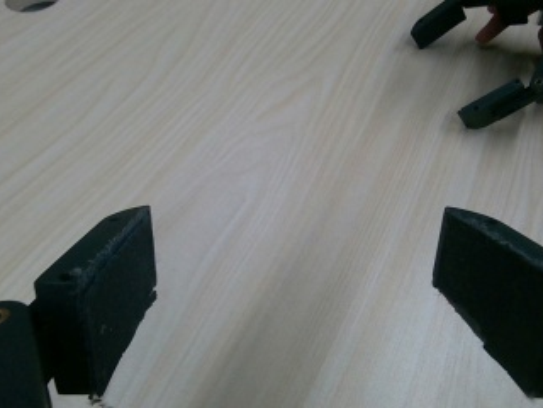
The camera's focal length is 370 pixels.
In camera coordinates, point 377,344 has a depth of 191 millimetres.
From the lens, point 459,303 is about 89 millimetres away.
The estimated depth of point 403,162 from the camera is 255 millimetres.
